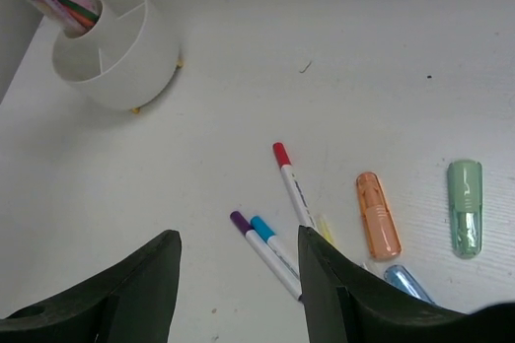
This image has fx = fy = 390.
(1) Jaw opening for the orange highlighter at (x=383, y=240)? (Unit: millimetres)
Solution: 25mm
